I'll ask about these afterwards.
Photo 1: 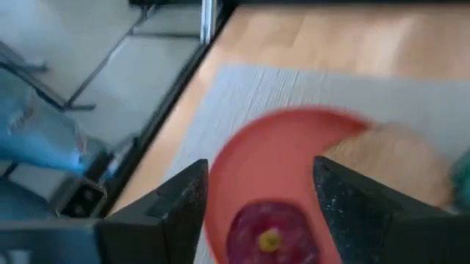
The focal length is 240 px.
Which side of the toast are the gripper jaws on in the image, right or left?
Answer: Left
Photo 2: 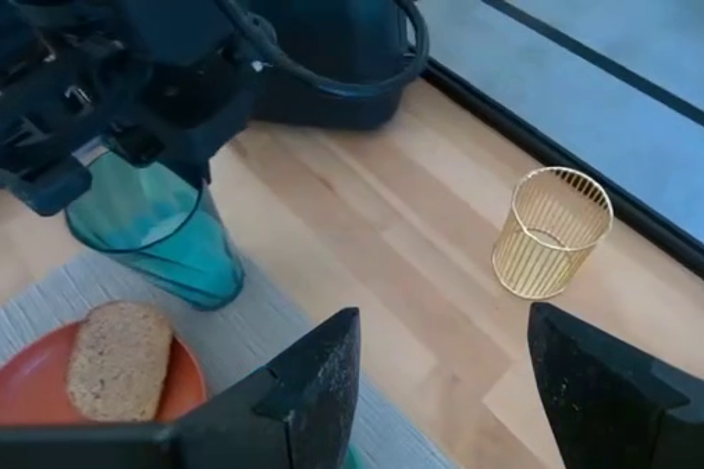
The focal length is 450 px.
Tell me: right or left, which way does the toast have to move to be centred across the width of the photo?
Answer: Right
